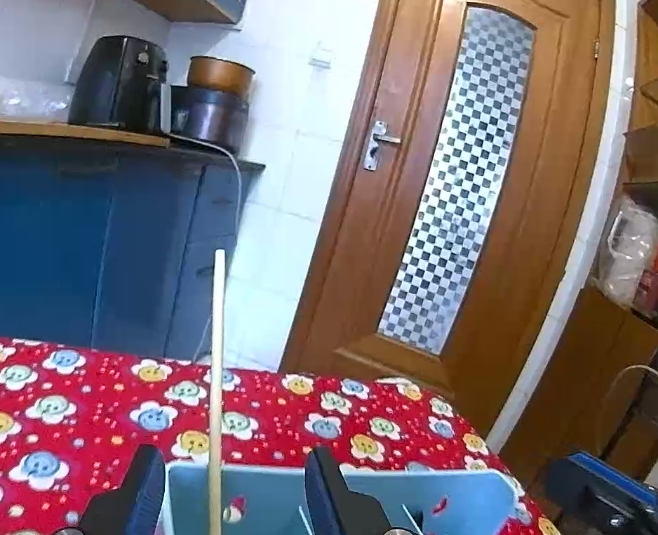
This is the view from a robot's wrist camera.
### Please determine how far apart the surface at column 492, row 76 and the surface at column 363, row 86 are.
about 1.5ft

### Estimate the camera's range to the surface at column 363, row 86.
about 4.7ft

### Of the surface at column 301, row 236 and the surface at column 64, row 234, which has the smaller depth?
the surface at column 64, row 234

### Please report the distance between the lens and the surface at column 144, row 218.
about 3.1ft

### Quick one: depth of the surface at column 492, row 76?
about 4.5ft

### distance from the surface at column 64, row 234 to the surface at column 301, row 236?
about 3.1ft

